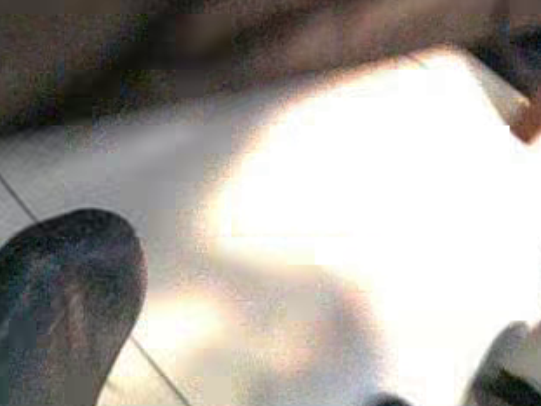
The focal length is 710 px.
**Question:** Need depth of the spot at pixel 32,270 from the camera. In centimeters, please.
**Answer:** about 7.6 cm

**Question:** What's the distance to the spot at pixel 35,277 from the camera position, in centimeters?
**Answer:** about 7.5 cm

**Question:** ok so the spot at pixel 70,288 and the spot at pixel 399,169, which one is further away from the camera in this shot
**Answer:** the spot at pixel 399,169

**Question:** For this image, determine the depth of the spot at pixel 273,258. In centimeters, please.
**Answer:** about 83.8 cm

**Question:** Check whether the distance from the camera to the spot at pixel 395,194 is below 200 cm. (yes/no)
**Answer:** yes

